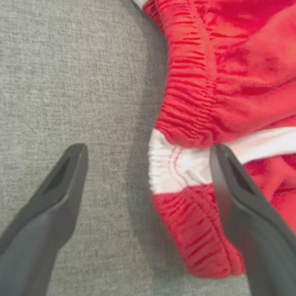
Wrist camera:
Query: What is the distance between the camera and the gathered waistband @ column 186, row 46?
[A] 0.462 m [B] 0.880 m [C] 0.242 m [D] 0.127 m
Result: D
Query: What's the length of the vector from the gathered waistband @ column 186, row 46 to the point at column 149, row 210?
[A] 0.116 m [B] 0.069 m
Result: B
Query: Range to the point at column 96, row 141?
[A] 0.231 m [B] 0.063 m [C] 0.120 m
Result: C
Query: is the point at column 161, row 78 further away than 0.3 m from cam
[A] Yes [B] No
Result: B
